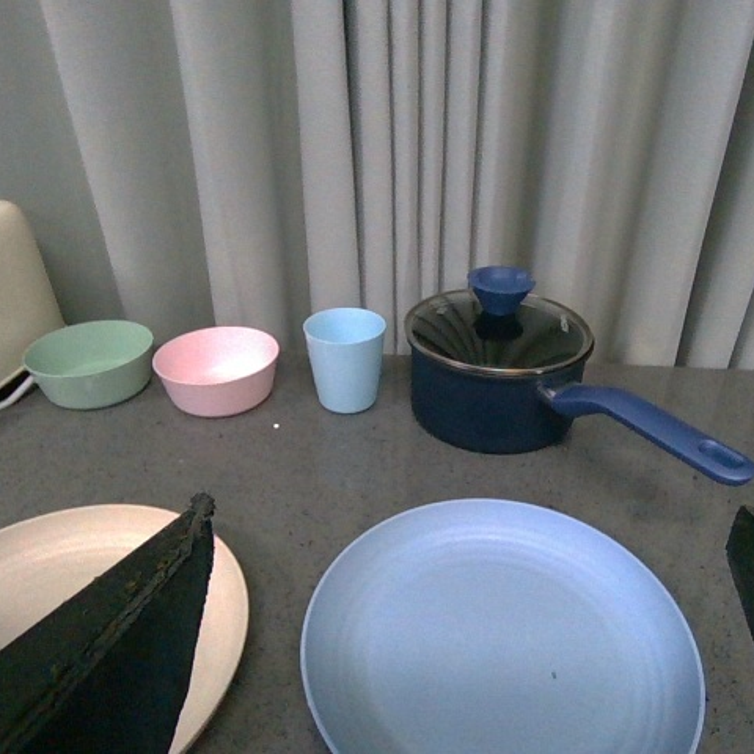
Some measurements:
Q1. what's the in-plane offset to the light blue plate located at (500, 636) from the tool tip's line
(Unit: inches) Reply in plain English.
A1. To center the light blue plate located at (500, 636) on the tool axis, the gripper moves 1.8 inches to the right and 10.1 inches down.

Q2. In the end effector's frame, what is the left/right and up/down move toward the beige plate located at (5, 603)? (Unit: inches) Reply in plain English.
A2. The alignment correction needed for the beige plate located at (5, 603) in the gripper frame is 10.5 inches to the left and 9.7 inches down.

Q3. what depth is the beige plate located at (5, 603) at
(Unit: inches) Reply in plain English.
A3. The estimated depth of the beige plate located at (5, 603) from the camera is 15.4 inches.

